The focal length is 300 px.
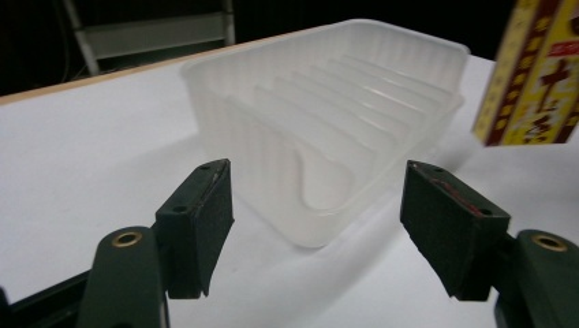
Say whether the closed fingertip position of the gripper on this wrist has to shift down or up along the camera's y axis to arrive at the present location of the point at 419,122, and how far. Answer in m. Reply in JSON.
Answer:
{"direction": "up", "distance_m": 0.041}

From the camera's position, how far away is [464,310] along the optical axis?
18.2 cm

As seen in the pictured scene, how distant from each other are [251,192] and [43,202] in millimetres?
164

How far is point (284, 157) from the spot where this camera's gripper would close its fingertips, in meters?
0.048

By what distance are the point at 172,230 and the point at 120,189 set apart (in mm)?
207

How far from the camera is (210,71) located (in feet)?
0.736

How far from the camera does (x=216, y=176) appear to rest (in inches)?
3.40

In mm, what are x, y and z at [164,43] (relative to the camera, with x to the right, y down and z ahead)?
(-721, -698, 1698)

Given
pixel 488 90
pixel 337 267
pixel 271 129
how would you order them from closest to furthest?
pixel 271 129
pixel 337 267
pixel 488 90

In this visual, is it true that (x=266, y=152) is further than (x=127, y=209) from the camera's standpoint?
No

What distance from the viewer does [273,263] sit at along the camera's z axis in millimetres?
199

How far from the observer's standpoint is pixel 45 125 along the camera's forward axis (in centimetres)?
30.2

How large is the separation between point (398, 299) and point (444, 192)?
5.29 inches

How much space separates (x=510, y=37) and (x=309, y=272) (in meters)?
0.210

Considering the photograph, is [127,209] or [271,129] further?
[127,209]

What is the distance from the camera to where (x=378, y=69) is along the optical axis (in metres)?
0.301

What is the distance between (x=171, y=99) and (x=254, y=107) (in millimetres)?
146

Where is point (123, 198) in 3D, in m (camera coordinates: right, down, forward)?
(-0.132, 0.027, 0.234)

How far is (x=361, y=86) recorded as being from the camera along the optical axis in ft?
0.865

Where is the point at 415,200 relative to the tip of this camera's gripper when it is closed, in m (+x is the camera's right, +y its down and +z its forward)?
(0.029, 0.004, -0.022)

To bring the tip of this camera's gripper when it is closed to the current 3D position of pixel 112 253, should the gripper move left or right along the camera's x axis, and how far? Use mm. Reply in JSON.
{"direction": "left", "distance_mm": 46}

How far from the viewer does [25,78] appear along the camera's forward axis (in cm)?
134.5

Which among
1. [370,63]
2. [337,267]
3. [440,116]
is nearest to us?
[337,267]

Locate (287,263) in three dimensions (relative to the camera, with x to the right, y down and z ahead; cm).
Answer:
(-0.2, 6.7, 20.0)

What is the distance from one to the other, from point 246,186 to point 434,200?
0.500ft

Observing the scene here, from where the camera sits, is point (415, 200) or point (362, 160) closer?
point (415, 200)

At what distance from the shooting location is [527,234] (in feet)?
0.212
